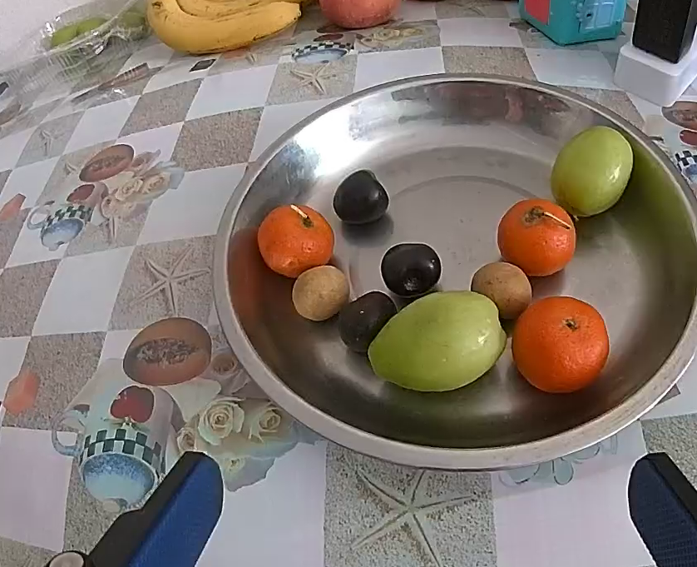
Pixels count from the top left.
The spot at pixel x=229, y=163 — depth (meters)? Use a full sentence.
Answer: The camera sees the spot at pixel x=229, y=163 at a depth of 0.329 meters.
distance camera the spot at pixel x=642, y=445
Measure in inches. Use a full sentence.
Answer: From the lens, the spot at pixel x=642, y=445 is about 6.9 inches away.
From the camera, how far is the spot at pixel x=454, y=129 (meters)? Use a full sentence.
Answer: Looking through the camera, the spot at pixel x=454, y=129 is about 0.297 meters away.
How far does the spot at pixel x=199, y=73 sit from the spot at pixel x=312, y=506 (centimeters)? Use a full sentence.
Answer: Between the spot at pixel x=312, y=506 and the spot at pixel x=199, y=73, the distance is 37.3 centimeters.
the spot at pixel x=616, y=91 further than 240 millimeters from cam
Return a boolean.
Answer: true
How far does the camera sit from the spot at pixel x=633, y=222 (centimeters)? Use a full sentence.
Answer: The spot at pixel x=633, y=222 appears at a camera distance of 23.2 centimeters.
